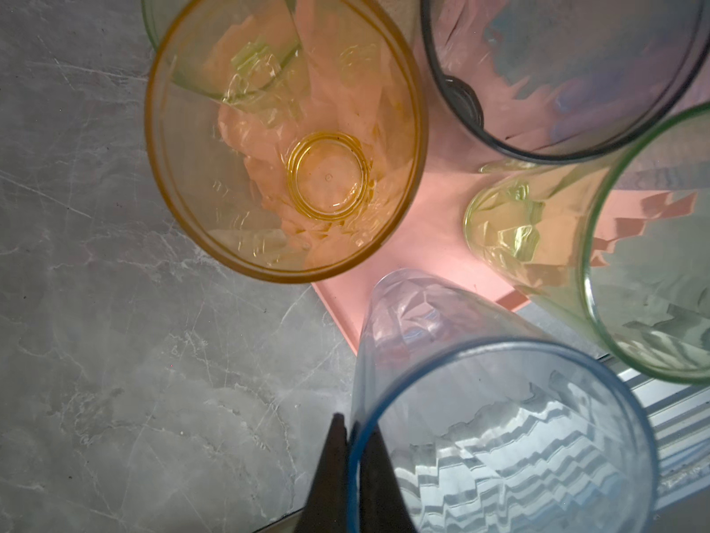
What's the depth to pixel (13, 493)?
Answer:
Approx. 0.278 meters
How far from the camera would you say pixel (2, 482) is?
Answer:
Approx. 0.276 meters
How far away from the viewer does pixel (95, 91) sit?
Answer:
Approx. 0.219 meters
